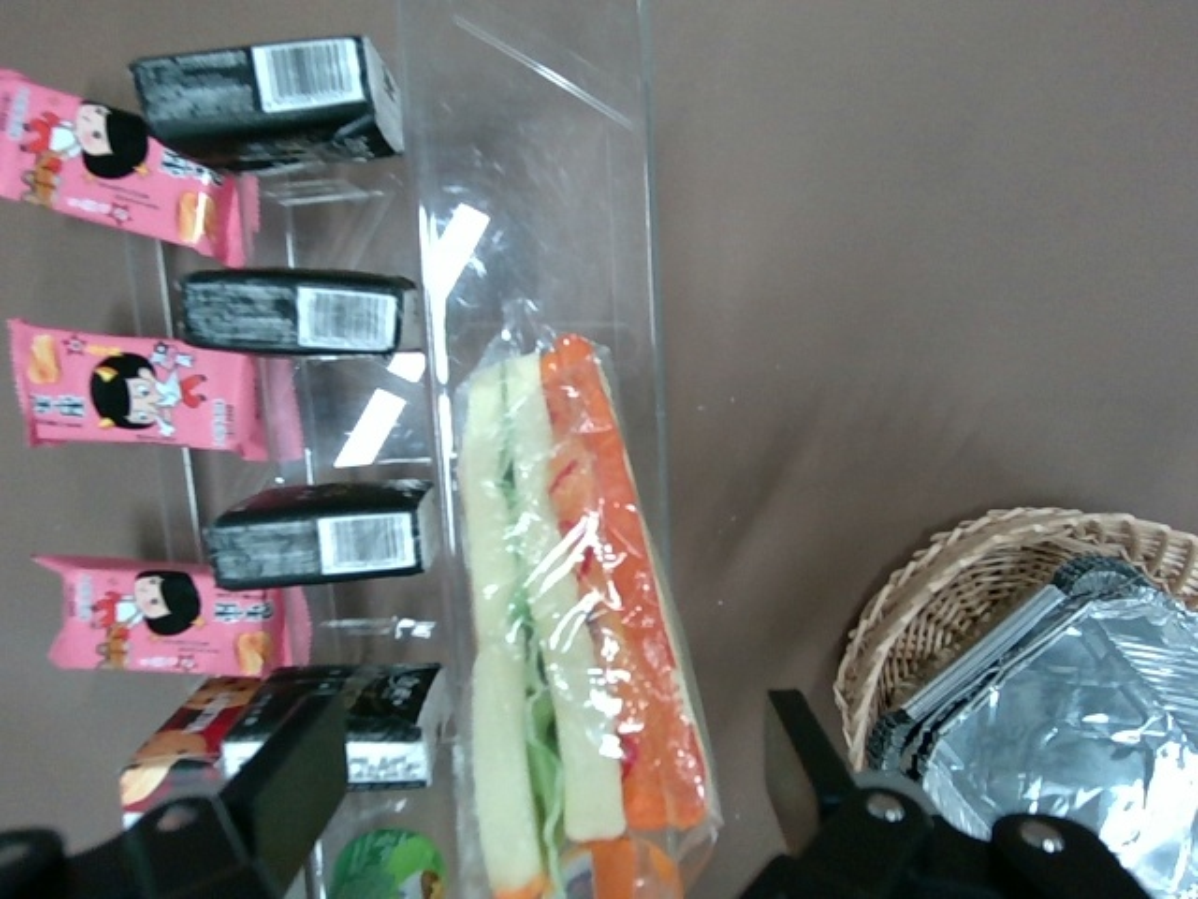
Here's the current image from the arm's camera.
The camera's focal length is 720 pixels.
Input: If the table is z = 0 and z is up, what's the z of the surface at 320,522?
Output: 0.140m
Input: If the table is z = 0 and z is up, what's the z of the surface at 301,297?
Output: 0.141m
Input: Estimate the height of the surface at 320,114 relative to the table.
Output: 0.139m
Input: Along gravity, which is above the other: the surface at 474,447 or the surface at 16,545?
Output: the surface at 474,447
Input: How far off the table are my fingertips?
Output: 0.240m
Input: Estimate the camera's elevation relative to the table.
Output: 0.386m
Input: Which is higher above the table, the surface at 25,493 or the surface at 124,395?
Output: the surface at 124,395
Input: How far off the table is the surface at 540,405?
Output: 0.170m
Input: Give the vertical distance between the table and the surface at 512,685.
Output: 0.228m
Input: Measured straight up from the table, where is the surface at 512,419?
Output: 0.171m
